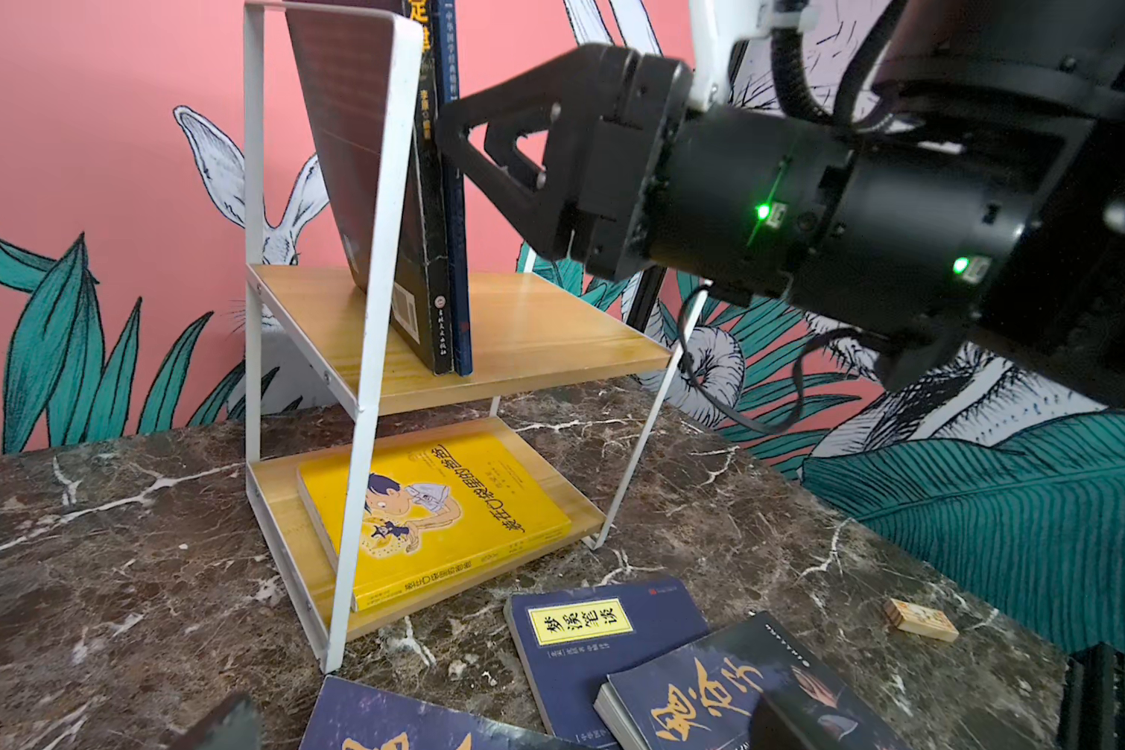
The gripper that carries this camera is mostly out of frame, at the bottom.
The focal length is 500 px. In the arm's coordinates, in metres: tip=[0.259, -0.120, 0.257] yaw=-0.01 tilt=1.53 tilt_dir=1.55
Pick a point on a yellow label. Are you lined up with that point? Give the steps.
Yellow label: at (580, 626)
Going straight down, the gripper lands: below the image
Error right in the image ~ 0.120 m
Error up in the image ~ 0.238 m
Image right, in the arm's axes = (cos(yaw), sin(yaw)) = (cos(-0.01), sin(-0.01)) = (1.000, -0.010)
Image up, in the arm's axes = (-sin(yaw), cos(yaw)) = (0.010, 1.000)
Move = error right * image right + error up * image up = 0.120 * (1.000, -0.010) + 0.238 * (0.010, 1.000) = (0.122, 0.237) m
Target = tip + move = (0.259, -0.120) + (0.122, 0.237) = (0.381, 0.117) m
Length of the move = sqrt(0.122**2 + 0.237**2) = 0.267 m
Lined up (within 0.02 m)? 0.267 >= 0.02, so no
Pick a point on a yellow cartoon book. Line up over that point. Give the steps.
Yellow cartoon book: at (433, 518)
Going straight down, the gripper lands: below the image
Error right in the image ~ -0.016 m
Error up in the image ~ 0.287 m
Image right, in the arm's axes = (cos(yaw), sin(yaw)) = (cos(-0.01), sin(-0.01)) = (1.000, -0.010)
Image up, in the arm's axes = (-sin(yaw), cos(yaw)) = (0.010, 1.000)
Move = error right * image right + error up * image up = -0.016 * (1.000, -0.010) + 0.287 * (0.010, 1.000) = (-0.013, 0.287) m
Target = tip + move = (0.259, -0.120) + (-0.013, 0.287) = (0.246, 0.167) m
Length of the move = sqrt((-0.013)**2 + 0.287**2) = 0.287 m
Lined up to begin with (within 0.02 m)? 0.287 >= 0.02, so no
